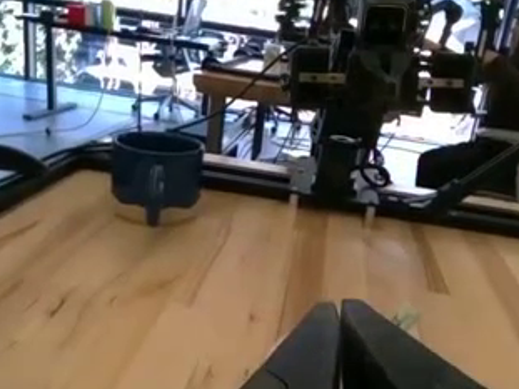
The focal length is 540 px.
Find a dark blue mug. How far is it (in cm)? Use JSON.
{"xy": [159, 157], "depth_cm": 58.3}
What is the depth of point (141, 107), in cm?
424.4
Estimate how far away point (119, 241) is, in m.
0.569
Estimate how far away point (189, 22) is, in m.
4.306
